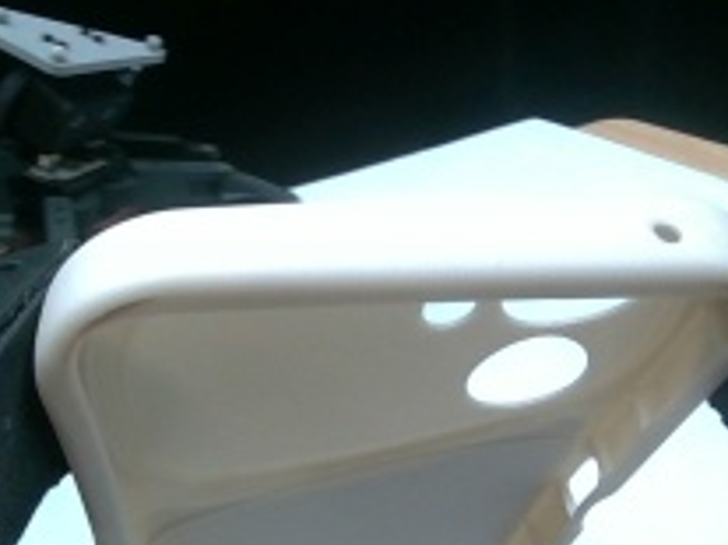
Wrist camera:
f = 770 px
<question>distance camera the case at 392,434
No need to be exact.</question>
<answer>10 cm.</answer>
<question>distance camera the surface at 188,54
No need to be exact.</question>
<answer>116 cm.</answer>
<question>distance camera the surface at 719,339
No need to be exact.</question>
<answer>9 cm.</answer>
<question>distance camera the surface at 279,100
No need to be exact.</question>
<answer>128 cm.</answer>
